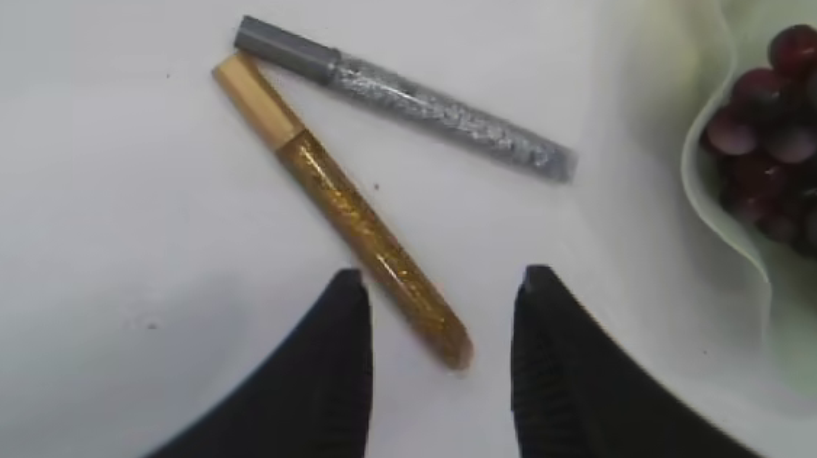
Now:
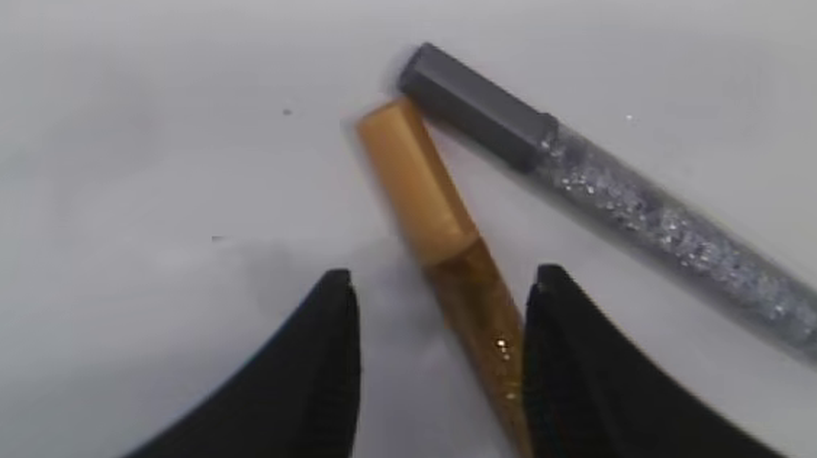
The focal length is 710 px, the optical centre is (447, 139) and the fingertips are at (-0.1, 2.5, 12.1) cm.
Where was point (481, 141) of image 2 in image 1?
[292, 70]
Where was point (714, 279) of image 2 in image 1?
[460, 130]
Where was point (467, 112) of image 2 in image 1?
[280, 52]
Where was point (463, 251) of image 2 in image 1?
[295, 137]
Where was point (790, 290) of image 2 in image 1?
[509, 130]
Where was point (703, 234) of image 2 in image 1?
[446, 104]
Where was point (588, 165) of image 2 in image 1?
[364, 74]
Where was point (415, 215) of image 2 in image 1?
[261, 120]
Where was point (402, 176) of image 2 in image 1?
[247, 97]
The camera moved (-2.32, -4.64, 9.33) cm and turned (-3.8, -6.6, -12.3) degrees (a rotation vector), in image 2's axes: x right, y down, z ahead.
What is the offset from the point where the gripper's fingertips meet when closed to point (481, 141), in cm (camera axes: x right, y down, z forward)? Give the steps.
In image 1: (292, 70)
Lens distortion: small
Corrected for the turn = (292, 70) rotated by (3.8, 6.6, 12.3) degrees = (397, 1)
Shift in y = 1 - 141 = -140 px
Pixels from centre = 1 - 139 = -138 px
Depth = (focal length * move down - pixels from centre * move ahead) / shift = (710 * (-4.64) - (-138) * 9.33) / (-140) = (-3294.4 - (-1287.54)) / (-140) = -2006.86 / (-140) = 14.3 cm
Right of the camera = (x - centre x) * depth / focal length = (481 - 447) * 14.3 / 710 = 0.7 cm
Down from the camera = (y - centre y) * depth / focal length = (141 - 139) * 14.3 / 710 = 0.0 cm
Offset = (right, down, depth) - fingertips = (0.7, 0.0, 14.3) - (-0.1, 2.5, 12.1) = (0.8, -2.5, 2.2) cm
Is that point where the fingertips would close? no
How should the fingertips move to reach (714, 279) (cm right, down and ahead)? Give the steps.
In image 1: (460, 130)
Lens distortion: small
Corrected for the turn = (460, 130) rotated by (3.8, 6.6, 12.3) degrees = (549, 95)
Shift in y = 95 - 279 = -184 px
Pixels from centre = 95 - 139 = -44 px
Depth = (focal length * move down - pixels from centre * move ahead) / shift = (710 * (-4.64) - (-44) * 9.33) / (-184) = (-3294.4 - (-410.52)) / (-184) = -2883.88 / (-184) = 15.7 cm
Right of the camera = (x - centre x) * depth / focal length = (714 - 447) * 15.7 / 710 = 5.9 cm
Down from the camera = (y - centre y) * depth / focal length = (279 - 139) * 15.7 / 710 = 3.1 cm
Offset = (right, down, depth) - fingertips = (5.9, 3.1, 15.7) - (-0.1, 2.5, 12.1) = (6.0, 0.6, 3.6) cm
Is that point where the fingertips would close? no
